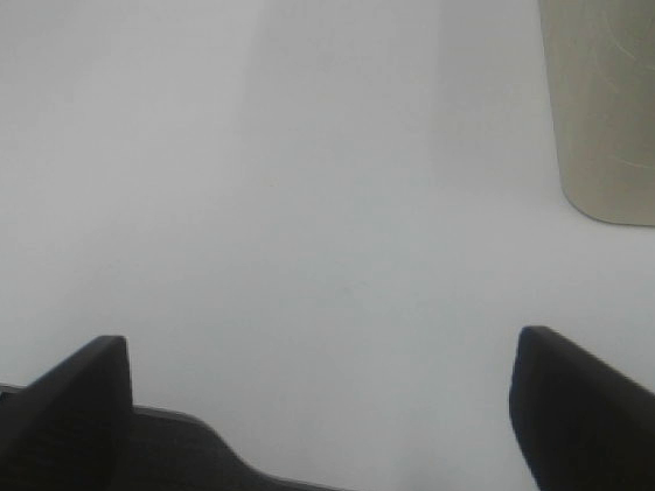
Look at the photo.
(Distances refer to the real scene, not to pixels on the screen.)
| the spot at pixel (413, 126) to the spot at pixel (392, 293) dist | 0.146 m. |
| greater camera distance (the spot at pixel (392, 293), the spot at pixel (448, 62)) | The spot at pixel (448, 62). |
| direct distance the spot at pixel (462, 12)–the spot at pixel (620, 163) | 0.247 m. |
